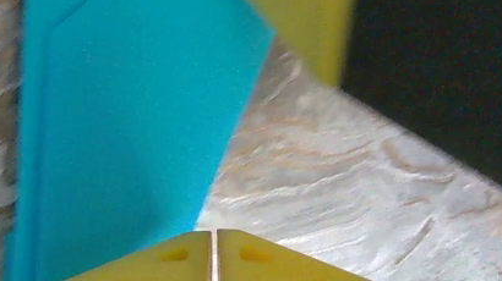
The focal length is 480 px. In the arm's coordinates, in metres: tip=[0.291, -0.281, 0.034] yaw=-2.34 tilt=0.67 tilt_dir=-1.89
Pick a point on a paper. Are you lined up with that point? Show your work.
Paper: pixel (138, 27)
Where the gripper would land if it went straight down: (161, 218)
Error right in the picture ≈ -0.005 m
Error up in the picture ≈ 0.043 m
Picture right, in the arm's axes = (cos(yaw), sin(yaw)) = (cos(-2.34), sin(-2.34)) = (-0.696, -0.718)
Picture up, in the arm's axes = (-sin(yaw), cos(yaw)) = (0.718, -0.696)
Move = error right × picture right + error up × picture up = -0.005 × (-0.696, -0.718) + 0.043 × (0.718, -0.696) = (0.034, -0.026) m
Target = tip + move = (0.291, -0.281) + (0.034, -0.026) = (0.325, -0.307) m
Distance to move = √(0.034² + (-0.026)²) = 0.043 m
Lined up (within 0.02 m)? 0.043 ≥ 0.02, so no
